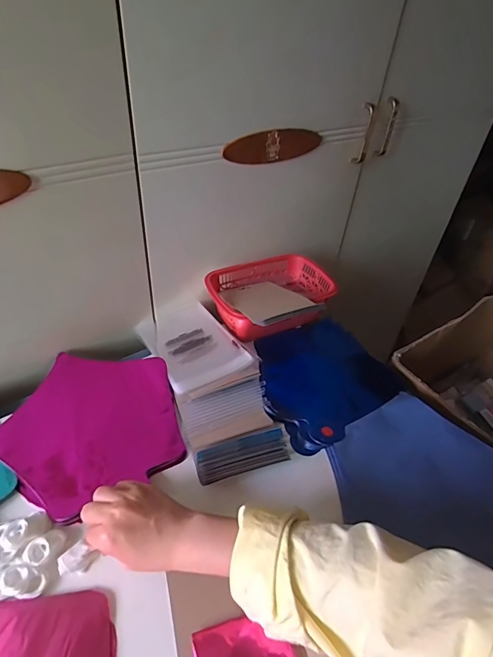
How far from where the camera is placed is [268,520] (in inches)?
13.60

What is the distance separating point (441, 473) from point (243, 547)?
0.318 metres

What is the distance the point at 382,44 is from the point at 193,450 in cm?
71.3

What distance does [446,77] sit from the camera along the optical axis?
0.827m

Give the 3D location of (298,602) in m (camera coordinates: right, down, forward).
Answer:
(0.043, 0.224, 0.320)

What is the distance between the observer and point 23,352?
2.076ft

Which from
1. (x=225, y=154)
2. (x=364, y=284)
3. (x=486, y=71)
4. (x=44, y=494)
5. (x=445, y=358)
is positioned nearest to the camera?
(x=44, y=494)

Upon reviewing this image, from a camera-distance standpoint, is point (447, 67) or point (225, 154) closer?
point (225, 154)

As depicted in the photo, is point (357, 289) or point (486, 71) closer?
point (486, 71)

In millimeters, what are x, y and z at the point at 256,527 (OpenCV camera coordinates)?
(9, 173, 340)

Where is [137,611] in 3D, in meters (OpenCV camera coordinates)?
(-0.106, 0.275, 0.382)

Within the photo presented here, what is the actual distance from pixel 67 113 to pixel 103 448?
2.539 feet

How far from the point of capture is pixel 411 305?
1.454m

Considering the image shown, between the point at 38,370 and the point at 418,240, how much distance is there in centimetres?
113.2

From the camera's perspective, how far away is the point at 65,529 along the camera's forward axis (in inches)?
16.77

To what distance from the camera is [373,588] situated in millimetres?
294

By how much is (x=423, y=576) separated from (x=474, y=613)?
1.59 inches

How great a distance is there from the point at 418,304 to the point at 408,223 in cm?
38.7

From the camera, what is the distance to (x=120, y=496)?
1.267 feet

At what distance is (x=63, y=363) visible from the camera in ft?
1.915

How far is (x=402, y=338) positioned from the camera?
1531 millimetres

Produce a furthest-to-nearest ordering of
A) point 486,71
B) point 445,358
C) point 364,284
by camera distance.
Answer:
point 364,284 → point 445,358 → point 486,71

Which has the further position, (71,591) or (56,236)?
(56,236)
